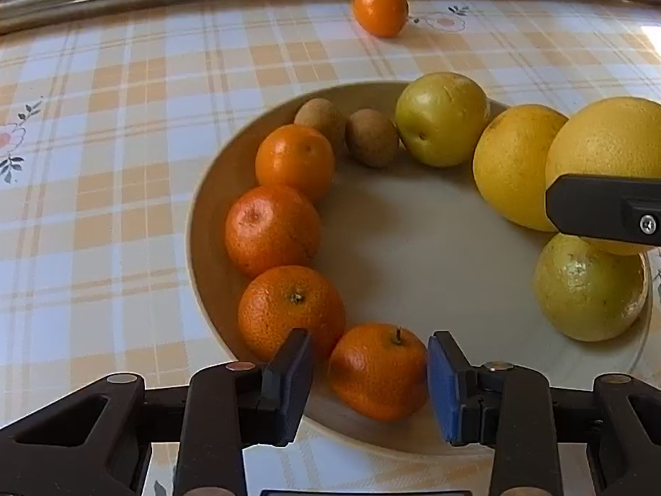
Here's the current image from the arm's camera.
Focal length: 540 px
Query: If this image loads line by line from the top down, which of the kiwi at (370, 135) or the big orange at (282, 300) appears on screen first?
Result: the kiwi
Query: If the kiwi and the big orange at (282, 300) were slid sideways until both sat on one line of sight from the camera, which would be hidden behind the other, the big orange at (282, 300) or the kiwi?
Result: the kiwi
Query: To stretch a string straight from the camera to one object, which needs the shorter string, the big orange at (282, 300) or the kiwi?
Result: the big orange
